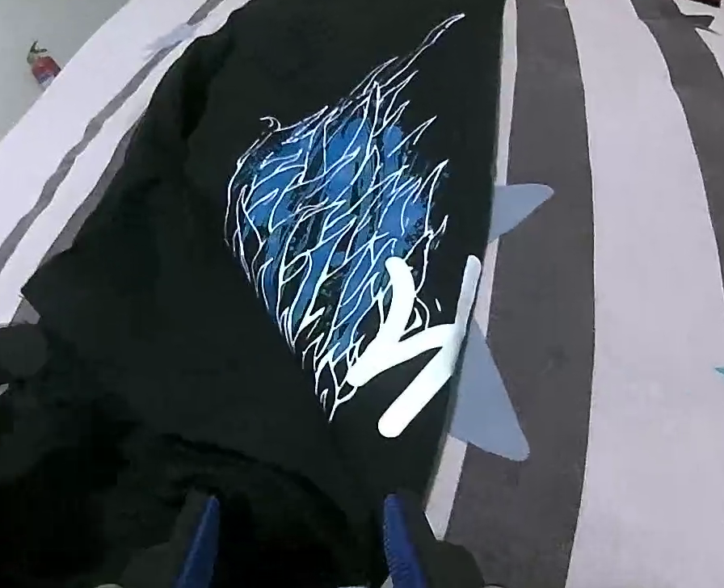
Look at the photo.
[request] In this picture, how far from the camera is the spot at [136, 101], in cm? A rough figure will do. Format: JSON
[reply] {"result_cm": 42}
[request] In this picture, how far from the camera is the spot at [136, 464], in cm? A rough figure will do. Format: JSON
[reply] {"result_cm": 17}
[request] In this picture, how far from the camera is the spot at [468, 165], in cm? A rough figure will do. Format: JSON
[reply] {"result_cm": 24}
